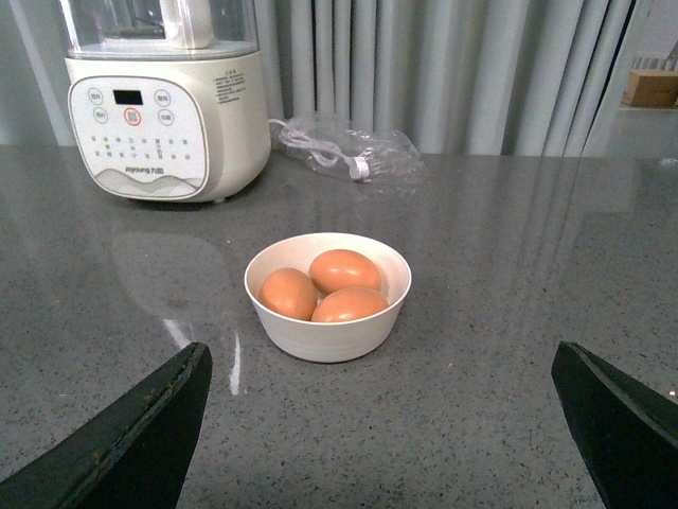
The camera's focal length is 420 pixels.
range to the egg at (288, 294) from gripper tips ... 19.6 centimetres
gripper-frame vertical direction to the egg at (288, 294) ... down
